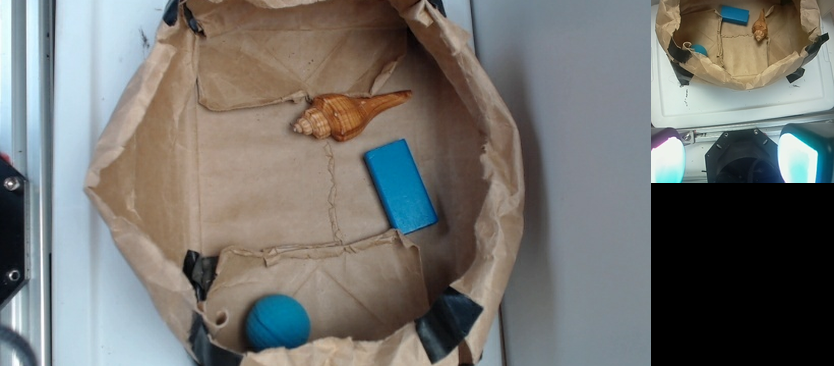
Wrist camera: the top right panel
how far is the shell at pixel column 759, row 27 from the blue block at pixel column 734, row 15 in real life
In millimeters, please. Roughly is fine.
That's roughly 65mm.

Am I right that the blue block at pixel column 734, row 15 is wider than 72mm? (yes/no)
No.

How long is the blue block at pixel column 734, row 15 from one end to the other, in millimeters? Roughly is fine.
About 64mm.

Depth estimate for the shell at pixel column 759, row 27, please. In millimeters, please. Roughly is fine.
I'd say 274mm.

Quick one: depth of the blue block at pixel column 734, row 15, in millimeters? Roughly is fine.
The blue block at pixel column 734, row 15 sits about 289mm away.

